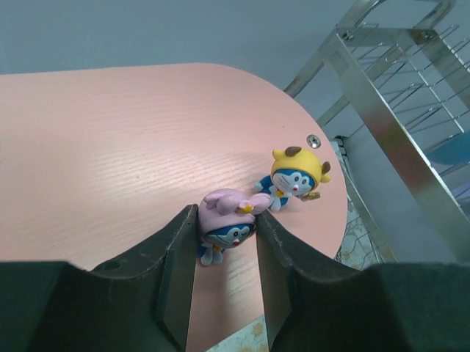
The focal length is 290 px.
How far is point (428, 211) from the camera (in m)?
0.28
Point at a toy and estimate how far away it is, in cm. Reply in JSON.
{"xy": [297, 171], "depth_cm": 15.8}
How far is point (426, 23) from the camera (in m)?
0.43
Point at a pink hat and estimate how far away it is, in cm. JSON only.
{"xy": [224, 208], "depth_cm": 12.3}
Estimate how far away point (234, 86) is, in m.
0.23
